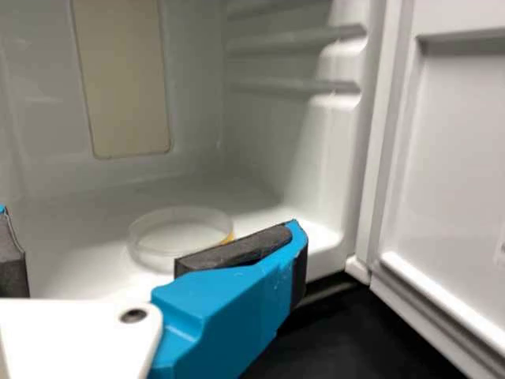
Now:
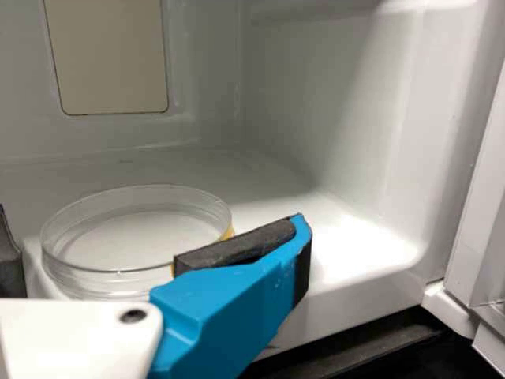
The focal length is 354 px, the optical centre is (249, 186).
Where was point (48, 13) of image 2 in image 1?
[87, 87]
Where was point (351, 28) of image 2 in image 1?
[296, 106]
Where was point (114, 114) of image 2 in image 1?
[131, 155]
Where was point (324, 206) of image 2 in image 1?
[285, 214]
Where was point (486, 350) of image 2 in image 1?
[375, 289]
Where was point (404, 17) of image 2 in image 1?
[323, 109]
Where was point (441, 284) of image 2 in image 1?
[354, 255]
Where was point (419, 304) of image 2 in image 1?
[343, 270]
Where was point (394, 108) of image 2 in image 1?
[321, 155]
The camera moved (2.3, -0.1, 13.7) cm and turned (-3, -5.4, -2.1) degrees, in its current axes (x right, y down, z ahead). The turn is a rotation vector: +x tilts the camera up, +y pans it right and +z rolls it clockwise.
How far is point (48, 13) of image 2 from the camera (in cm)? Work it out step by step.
Match in image 1: (87, 87)
Lens distortion: small
With the camera's turn undone = (87, 87) rotated by (3, 5.4, 2.1) degrees = (127, 66)
Parallax in x = 127 − 48 = 79 px
Pixels from centre = 127 − 249 = -122 px
Depth = (focal length × move right − pixels from centre × move ahead) / parallax = (354 × 2.3 − (-122) × 13.7) / 79 = (814.2 − (-1671.4)) / 79 = 2485.6 / 79 = 31.5 cm
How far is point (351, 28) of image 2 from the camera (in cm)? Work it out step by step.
Match in image 1: (296, 106)
Lens distortion: small
With the camera's turn undone = (296, 106) rotated by (3, 5.4, 2.1) degrees = (335, 87)
Parallax in y = 87 − 28 = 59 px
Pixels from centre = 87 − 186 = -99 px
Depth = (focal length × move down − pixels from centre × move ahead) / parallax = (354 × (-0.1) − (-99) × 13.7) / 59 = (-35.4 − (-1356.3)) / 59 = 1320.9 / 59 = 22.4 cm
